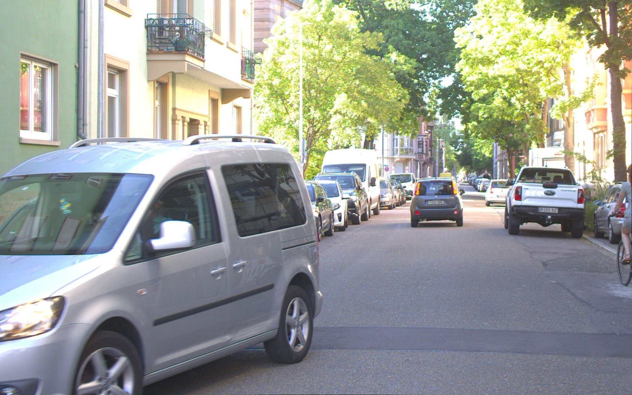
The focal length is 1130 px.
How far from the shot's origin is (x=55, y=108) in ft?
72.4

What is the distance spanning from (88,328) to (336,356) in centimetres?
357

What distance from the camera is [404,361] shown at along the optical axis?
9.36 m

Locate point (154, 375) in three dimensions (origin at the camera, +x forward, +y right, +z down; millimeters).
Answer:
(6914, -980, 1108)

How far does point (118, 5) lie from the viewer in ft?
82.0

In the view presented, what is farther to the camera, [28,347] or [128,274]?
[128,274]

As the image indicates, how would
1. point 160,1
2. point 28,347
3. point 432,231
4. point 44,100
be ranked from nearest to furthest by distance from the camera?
point 28,347
point 44,100
point 160,1
point 432,231

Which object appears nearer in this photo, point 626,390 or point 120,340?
point 120,340

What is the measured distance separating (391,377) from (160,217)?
215cm

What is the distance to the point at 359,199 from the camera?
36.9m

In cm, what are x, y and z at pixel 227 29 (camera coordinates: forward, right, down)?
(3207, -246, -465)

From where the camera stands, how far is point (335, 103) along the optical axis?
192ft

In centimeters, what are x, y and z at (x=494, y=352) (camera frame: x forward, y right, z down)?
(987, 158, 138)

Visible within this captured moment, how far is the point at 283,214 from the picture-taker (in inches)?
353

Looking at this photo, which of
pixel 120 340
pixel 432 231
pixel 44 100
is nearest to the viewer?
pixel 120 340

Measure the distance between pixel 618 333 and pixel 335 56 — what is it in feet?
157

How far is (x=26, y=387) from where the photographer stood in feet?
20.6

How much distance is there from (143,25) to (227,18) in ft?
17.5

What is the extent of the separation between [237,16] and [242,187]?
25895 mm

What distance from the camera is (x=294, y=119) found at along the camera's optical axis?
206ft

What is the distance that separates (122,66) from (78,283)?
19.6 metres

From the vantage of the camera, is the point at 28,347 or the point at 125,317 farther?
the point at 125,317

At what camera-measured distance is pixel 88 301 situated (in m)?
6.48
